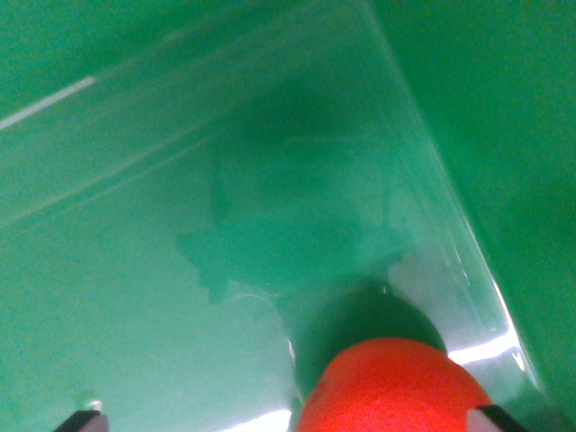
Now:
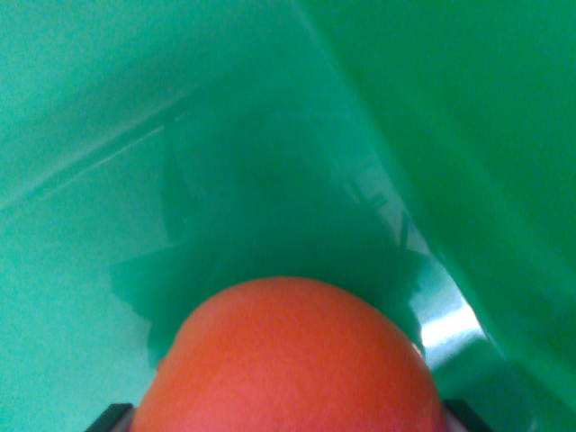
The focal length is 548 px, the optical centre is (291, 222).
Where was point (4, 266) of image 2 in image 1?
[212, 306]
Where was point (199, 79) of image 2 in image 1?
[359, 194]
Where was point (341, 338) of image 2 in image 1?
[462, 385]
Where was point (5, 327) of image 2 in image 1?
[205, 348]
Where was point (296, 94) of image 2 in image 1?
[423, 208]
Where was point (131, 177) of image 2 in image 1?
[304, 254]
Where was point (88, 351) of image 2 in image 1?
[259, 370]
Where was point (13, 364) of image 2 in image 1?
[207, 375]
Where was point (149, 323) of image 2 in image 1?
[303, 355]
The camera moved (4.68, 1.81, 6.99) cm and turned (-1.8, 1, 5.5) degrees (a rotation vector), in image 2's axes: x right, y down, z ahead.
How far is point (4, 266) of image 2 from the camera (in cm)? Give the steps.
In image 1: (212, 306)
Lens distortion: small
With the camera's turn undone = (212, 306) rotated by (1.8, -1, -5.5) degrees = (210, 296)
Disparity in x = 210 - 4 = 206 px
Pixels from centre = 210 - 291 = -81 px
Depth = (focal length × move right - pixels from centre × move ahead) / disparity = (548 × 4.68 - (-81) × 6.99) / 206 = (2564.64 - (-566.19)) / 206 = 3130.83 / 206 = 15.2 cm
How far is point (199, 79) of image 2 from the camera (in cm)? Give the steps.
In image 1: (359, 194)
Lens distortion: small
With the camera's turn undone = (359, 194) rotated by (1.8, -1, -5.5) degrees = (346, 171)
Disparity in x = 346 - 199 = 147 px
Pixels from centre = 346 - 291 = 55 px
Depth = (focal length × move right - pixels from centre × move ahead) / disparity = (548 × 4.68 - 55 × 6.99) / 147 = (2564.64 - 384.45) / 147 = 2180.19 / 147 = 14.8 cm
